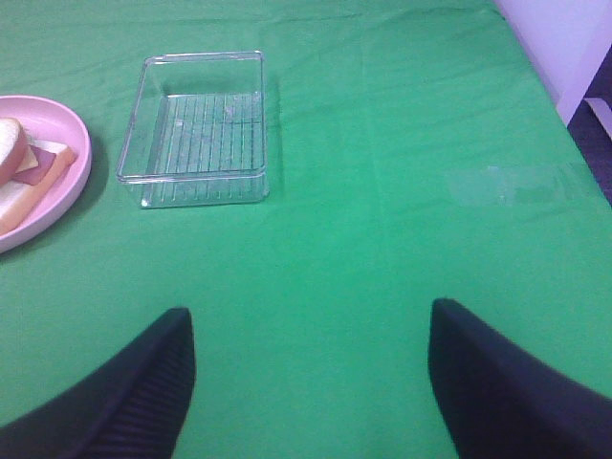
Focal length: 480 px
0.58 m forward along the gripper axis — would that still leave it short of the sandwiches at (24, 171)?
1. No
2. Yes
1.
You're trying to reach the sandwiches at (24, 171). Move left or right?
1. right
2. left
2.
